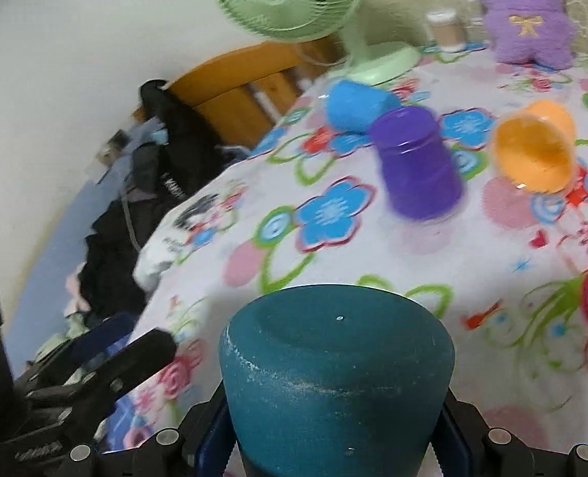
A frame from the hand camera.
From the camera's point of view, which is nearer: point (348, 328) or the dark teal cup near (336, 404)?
The dark teal cup near (336, 404), I think.
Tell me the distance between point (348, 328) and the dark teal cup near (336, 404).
The distance is about 2.6 cm.
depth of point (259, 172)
It's roughly 44.6 cm from the lens.
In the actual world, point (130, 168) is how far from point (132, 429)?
It's about 96.3 cm.
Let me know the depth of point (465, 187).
24.7 cm or so.
